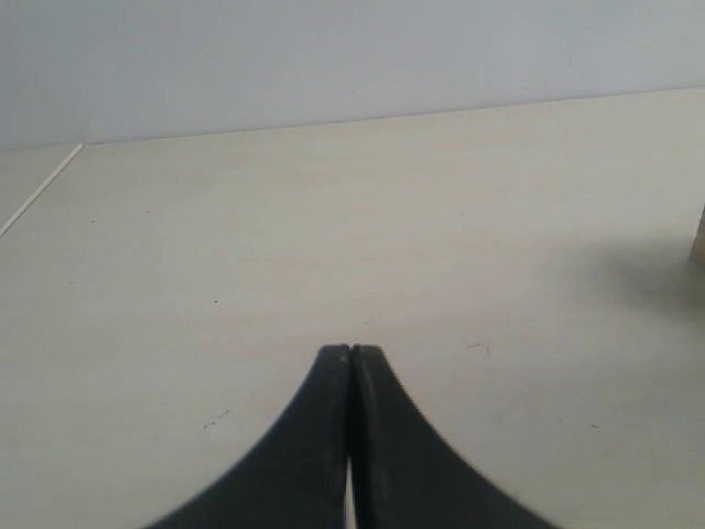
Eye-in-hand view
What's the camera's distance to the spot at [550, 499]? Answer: 270 mm
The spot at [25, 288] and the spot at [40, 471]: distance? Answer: 201 mm
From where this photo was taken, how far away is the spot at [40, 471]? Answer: 318 mm
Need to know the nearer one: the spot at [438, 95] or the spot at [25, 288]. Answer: the spot at [25, 288]
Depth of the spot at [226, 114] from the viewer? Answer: 685 mm
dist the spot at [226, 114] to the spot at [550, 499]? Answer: 565 mm
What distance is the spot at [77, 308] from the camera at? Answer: 439 mm
